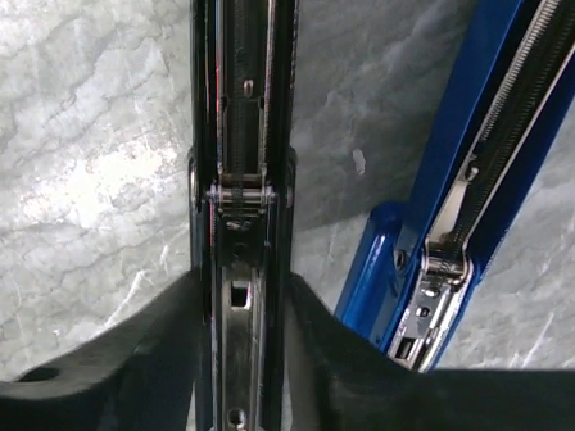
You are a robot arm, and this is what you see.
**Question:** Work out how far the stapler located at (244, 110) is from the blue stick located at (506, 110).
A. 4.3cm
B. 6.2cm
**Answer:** B

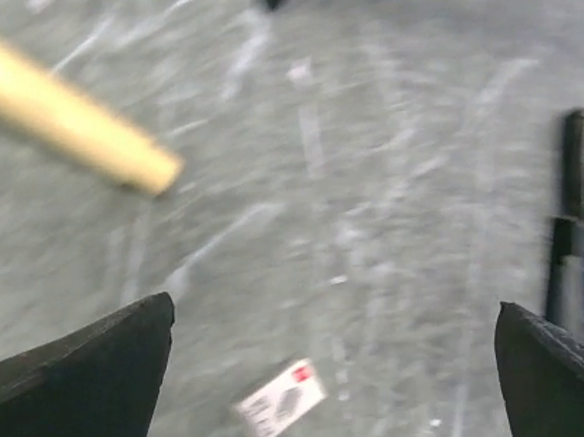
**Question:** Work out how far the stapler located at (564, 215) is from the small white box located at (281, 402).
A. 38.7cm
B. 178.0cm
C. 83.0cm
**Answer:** A

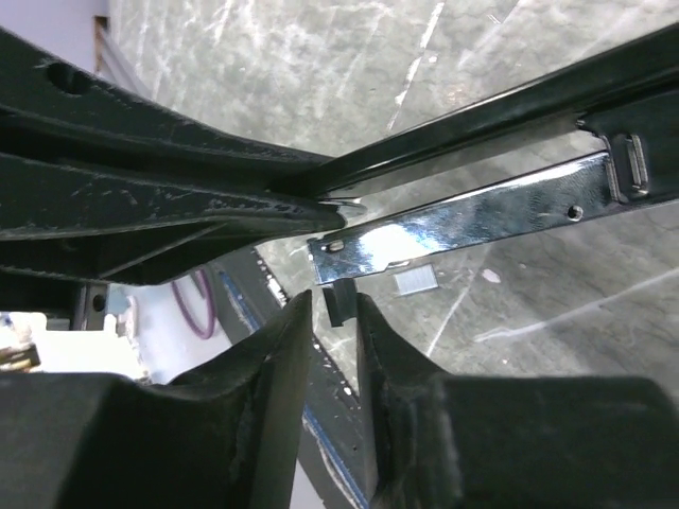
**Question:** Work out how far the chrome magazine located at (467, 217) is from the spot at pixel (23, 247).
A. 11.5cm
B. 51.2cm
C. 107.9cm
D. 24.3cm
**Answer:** A

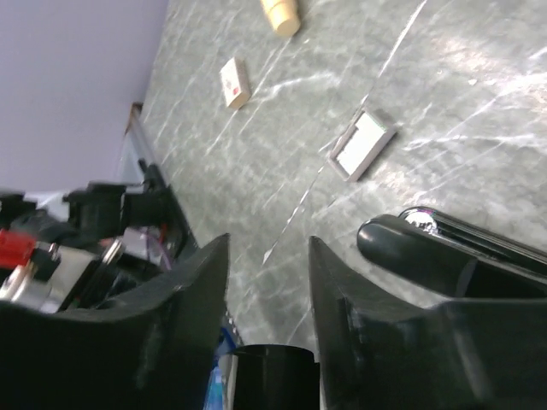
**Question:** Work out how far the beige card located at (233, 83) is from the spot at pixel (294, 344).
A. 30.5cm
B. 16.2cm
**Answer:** A

